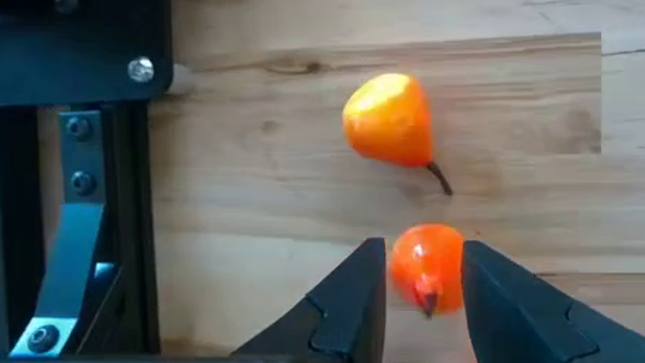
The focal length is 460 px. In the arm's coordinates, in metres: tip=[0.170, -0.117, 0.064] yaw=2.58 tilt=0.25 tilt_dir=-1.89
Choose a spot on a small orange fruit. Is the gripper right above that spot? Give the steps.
Small orange fruit: at (425, 266)
Going straight down, the gripper lands at: (417, 210)
Error right in the picture ≈ 0.002 m
Error up in the picture ≈ -0.015 m
Picture right, in the arm's axes = (cos(yaw), sin(yaw)) = (cos(2.58), sin(2.58)) = (-0.846, 0.533)
Picture up, in the arm's axes = (-sin(yaw), cos(yaw)) = (-0.533, -0.846)
Move = error right * picture right + error up * picture up = 0.002 * (-0.846, 0.533) + (-0.015) * (-0.533, -0.846) = (0.006, 0.014) m
Goal = tip + move = (0.170, -0.117) + (0.006, 0.014) = (0.176, -0.103) m
Distance to move = sqrt(0.006^2 + 0.014^2) = 0.015 m
Lined up (within 0.02 m)? 0.015 < 0.02, so yes
